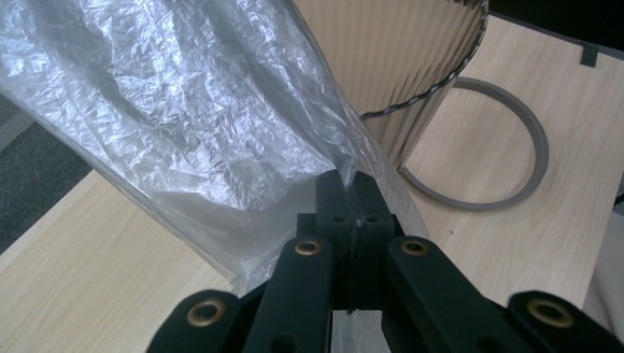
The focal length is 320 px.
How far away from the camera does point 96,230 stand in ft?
1.342

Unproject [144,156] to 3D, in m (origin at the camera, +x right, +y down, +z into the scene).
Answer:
(-0.060, -0.007, 0.113)

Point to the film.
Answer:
(183, 133)

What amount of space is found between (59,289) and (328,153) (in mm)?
425

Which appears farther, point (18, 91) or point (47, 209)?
point (47, 209)

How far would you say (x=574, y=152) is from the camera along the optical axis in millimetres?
428

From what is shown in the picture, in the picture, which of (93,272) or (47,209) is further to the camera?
(47,209)

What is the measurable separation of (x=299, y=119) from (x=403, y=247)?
73 mm

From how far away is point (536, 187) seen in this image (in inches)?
15.77

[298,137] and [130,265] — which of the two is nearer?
[298,137]

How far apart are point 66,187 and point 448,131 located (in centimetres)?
136.6

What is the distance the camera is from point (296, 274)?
6.3 centimetres

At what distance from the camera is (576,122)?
449 mm

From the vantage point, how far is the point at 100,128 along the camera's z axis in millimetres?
114

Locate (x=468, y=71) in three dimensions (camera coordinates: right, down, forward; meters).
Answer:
(0.243, -0.164, 0.495)

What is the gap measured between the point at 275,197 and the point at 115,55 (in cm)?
8.8

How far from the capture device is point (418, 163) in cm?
42.9

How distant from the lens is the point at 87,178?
443 millimetres
